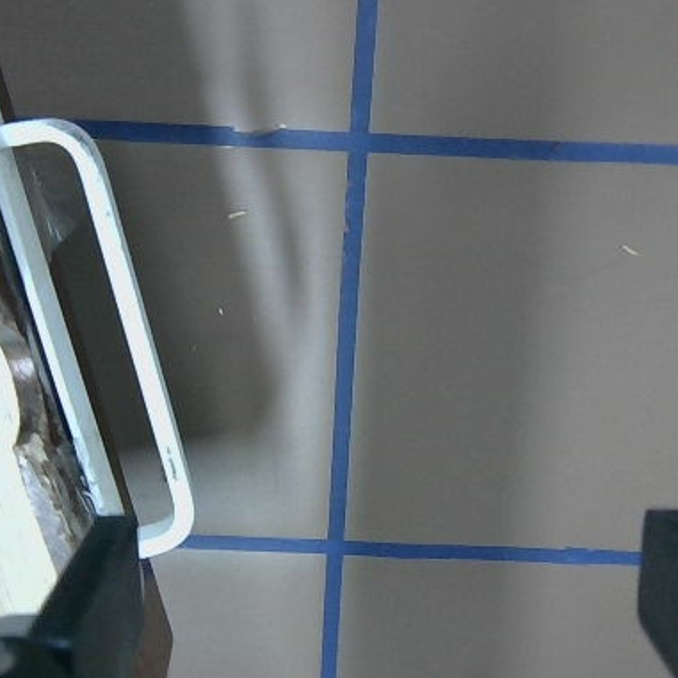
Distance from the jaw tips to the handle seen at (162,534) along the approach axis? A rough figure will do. 15 centimeters
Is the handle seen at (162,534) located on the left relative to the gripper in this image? yes
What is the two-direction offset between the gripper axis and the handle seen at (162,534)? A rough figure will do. 8 centimeters to the left, 7 centimeters down
